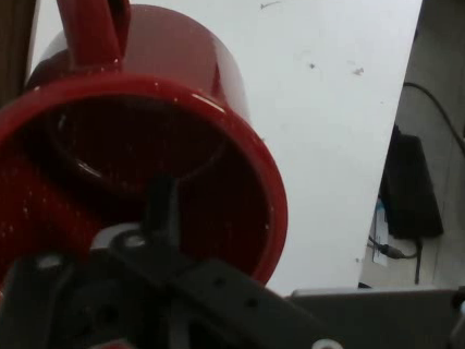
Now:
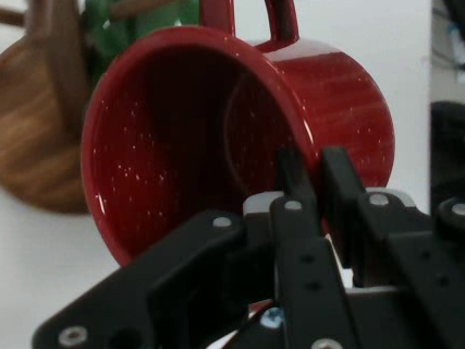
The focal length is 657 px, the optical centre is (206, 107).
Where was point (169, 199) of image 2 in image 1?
out of view
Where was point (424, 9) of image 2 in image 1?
[369, 210]
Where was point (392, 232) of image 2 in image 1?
on the gripper
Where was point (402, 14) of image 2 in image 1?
[347, 209]
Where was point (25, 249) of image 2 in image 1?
out of view
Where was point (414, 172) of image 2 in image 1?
out of view
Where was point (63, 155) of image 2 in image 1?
out of view
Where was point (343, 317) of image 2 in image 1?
on the gripper
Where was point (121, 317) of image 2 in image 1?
on the gripper
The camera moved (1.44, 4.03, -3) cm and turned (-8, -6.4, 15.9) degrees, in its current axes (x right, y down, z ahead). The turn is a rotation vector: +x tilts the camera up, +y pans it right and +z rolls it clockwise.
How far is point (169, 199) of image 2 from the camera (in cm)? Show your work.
Match in image 1: out of view, so can't triangulate
Depth by eye ≈ 25.8 cm
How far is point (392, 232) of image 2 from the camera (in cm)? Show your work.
Match in image 1: it moves with the camera, so can't triangulate
Depth by eye ≈ 13.2 cm
